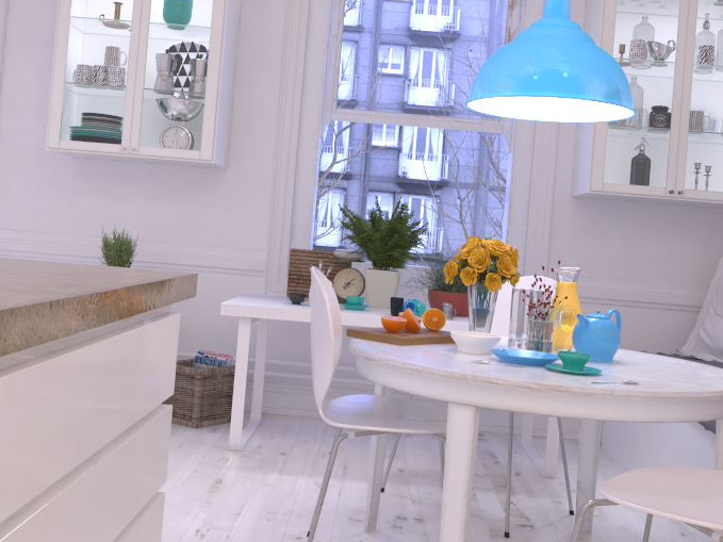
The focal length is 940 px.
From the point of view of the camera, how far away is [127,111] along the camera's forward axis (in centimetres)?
452

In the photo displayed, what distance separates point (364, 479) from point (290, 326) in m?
1.38

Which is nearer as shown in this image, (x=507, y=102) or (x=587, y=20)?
(x=507, y=102)

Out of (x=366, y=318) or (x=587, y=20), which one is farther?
(x=587, y=20)

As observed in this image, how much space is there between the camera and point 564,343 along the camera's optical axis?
9.70 feet

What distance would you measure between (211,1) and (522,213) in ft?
6.26

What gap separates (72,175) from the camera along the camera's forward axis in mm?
4937

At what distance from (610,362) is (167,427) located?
1.54 metres

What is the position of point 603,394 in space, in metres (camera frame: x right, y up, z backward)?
(0.56, -0.29, -2.22)

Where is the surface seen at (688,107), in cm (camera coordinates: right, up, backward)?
(156, 78, -446)

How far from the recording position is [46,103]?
4928 millimetres

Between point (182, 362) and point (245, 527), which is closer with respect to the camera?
point (245, 527)

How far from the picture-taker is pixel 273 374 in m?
4.88

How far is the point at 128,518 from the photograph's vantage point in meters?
1.45

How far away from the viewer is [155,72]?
4.51 meters

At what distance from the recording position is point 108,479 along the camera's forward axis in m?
1.32

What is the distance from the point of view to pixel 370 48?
5027 mm

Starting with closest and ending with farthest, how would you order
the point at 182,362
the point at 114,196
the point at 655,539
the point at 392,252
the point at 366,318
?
the point at 655,539, the point at 366,318, the point at 392,252, the point at 182,362, the point at 114,196

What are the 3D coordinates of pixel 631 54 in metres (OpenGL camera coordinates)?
(1.29, 1.03, -4.46)

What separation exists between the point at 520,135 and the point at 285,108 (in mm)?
1234

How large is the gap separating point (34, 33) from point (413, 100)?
2032 millimetres

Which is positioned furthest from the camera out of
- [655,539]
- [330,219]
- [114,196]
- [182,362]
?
[330,219]

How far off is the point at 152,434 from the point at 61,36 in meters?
3.45
